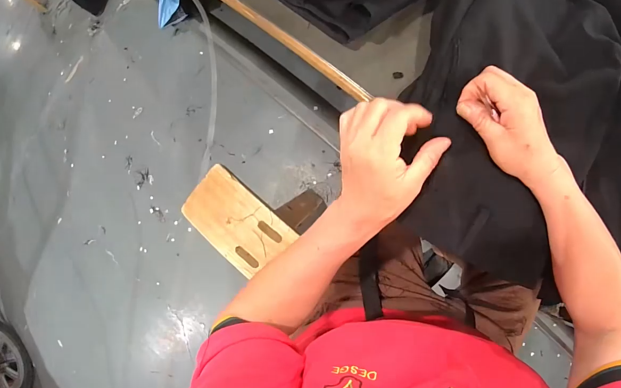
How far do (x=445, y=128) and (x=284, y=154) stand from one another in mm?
899

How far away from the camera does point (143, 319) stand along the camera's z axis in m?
1.186

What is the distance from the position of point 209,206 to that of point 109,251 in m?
0.957

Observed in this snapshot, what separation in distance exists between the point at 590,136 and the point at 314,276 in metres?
0.326

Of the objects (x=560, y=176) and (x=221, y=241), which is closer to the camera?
(x=560, y=176)

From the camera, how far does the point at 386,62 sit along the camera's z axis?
309 millimetres

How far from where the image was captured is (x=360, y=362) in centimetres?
23.2

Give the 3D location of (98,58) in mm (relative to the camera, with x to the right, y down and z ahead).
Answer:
(-1066, -638, 1259)

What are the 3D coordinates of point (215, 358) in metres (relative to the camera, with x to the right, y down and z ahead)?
(-0.086, 0.147, 0.256)

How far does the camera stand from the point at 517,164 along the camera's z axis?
0.240 m

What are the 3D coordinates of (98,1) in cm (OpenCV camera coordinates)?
(-117.0, -99.4, 124.5)

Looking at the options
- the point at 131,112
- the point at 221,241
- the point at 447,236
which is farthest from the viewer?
the point at 131,112

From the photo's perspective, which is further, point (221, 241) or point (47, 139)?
point (47, 139)

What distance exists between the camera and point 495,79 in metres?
0.234

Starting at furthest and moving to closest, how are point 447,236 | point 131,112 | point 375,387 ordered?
1. point 131,112
2. point 447,236
3. point 375,387

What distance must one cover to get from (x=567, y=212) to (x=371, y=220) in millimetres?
186

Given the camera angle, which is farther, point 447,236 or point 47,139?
point 47,139

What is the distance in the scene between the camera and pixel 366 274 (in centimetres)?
45.7

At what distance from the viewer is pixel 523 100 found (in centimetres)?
21.7

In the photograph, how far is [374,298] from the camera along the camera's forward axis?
0.424m

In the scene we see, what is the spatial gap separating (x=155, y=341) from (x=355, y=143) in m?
1.326

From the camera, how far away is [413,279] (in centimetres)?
49.4

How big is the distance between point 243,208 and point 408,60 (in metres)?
0.411
